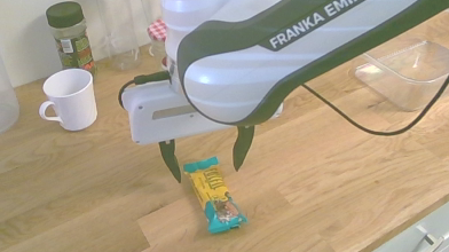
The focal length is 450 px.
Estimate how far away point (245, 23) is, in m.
0.337
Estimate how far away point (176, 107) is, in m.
0.546
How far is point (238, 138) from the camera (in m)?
0.609
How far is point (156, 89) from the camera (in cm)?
53.4
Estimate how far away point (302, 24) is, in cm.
30.8
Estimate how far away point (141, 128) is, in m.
0.550
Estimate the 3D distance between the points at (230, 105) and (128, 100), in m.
0.207
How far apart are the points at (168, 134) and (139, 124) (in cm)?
4.3
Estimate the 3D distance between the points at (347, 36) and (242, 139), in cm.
32.9
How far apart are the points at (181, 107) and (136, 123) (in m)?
0.057
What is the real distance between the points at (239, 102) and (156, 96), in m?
0.189
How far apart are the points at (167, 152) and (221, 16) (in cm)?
26.8
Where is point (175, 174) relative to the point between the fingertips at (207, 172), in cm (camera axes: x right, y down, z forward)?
-4.5, -0.2, -2.8
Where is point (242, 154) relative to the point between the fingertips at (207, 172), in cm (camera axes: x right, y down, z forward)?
4.8, -3.0, -2.4
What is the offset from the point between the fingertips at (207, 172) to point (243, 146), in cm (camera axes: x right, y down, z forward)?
4.8, -4.2, -3.3
